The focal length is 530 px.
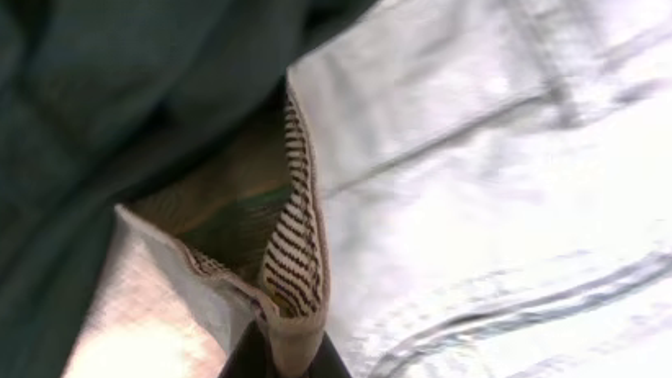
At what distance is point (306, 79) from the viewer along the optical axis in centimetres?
13.9

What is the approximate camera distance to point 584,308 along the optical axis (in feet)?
0.596

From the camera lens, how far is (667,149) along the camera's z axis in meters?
0.167

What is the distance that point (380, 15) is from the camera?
13.5 cm

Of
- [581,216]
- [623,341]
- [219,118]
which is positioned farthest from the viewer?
[623,341]

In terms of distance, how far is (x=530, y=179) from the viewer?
161mm

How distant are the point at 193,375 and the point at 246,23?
0.109 meters

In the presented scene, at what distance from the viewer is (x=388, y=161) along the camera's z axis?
0.150 meters

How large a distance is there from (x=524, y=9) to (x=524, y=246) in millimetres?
71

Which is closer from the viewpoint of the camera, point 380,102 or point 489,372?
point 380,102

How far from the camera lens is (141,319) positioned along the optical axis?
0.153 meters

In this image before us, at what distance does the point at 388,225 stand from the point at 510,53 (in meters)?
0.058

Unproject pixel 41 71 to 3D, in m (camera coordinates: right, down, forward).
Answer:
(-0.060, -0.024, 0.103)

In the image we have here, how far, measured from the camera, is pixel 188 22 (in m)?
0.107

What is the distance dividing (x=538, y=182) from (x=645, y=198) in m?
0.037

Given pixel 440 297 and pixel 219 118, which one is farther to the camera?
pixel 440 297

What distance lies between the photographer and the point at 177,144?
12.5cm

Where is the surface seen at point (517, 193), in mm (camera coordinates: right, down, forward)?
(53, 1, 162)

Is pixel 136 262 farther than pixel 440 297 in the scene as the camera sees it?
No

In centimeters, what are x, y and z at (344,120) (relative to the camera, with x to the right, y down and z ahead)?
(0.2, -1.9, 14.3)

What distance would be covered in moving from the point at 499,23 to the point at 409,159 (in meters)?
0.043

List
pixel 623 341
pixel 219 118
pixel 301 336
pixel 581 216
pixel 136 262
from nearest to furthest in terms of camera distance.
pixel 301 336 < pixel 219 118 < pixel 136 262 < pixel 581 216 < pixel 623 341
